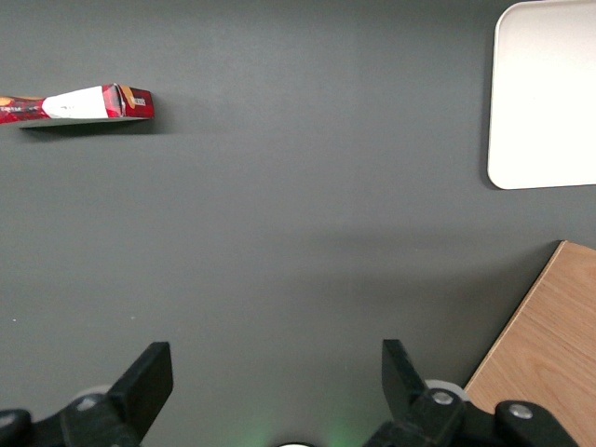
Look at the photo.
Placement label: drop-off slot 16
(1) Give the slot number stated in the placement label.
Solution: Slot 16
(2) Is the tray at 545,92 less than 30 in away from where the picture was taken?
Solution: yes
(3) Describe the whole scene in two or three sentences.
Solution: A plain grey surface has a few things around its edges: a red and white package at the upper left, a pale rounded-corner tray-like object at the upper right, and a piece with a wood-grain finish at the lower right. Two black gripper fingers reach in from the bottom of the view.
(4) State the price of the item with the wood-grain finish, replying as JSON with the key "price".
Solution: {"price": "can't tell from the photo"}
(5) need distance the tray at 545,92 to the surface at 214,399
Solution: about 29.9 in
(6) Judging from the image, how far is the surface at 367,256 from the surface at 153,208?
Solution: about 14.3 in
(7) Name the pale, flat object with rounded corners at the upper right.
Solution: It looks like a tray
